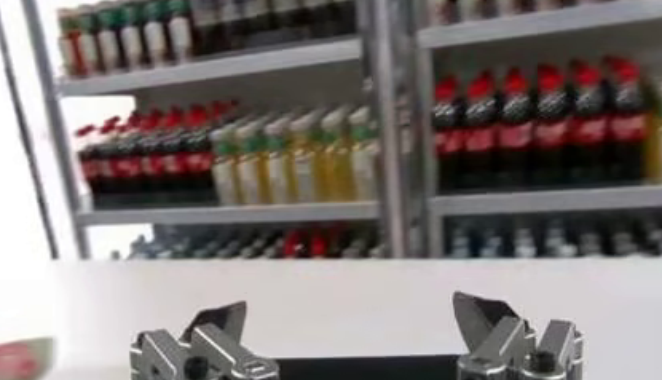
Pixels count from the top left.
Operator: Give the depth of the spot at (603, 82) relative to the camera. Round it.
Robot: 106 centimeters.
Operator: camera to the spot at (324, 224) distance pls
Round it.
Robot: 141 centimeters.
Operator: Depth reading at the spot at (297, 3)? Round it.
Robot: 121 centimeters.
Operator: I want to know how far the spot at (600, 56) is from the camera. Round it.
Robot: 127 centimeters.
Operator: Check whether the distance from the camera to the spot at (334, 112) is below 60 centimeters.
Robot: Nope.
